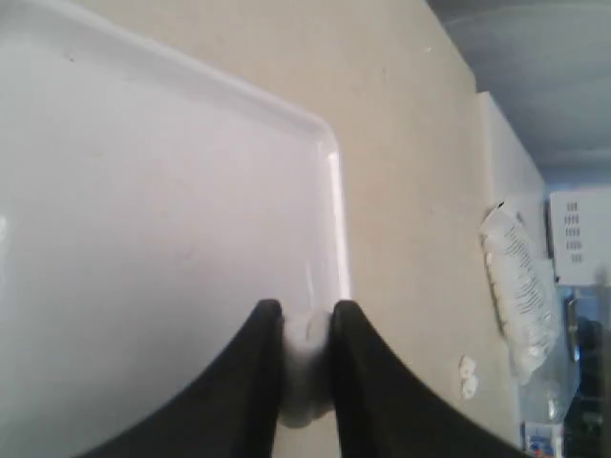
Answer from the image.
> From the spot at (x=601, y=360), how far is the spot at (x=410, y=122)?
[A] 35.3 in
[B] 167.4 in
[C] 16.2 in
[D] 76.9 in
D
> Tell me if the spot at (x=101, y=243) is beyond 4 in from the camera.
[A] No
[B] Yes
B
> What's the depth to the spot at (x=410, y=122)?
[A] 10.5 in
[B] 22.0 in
B
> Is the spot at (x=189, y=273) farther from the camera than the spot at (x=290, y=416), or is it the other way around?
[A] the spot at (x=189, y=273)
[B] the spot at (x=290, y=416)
A
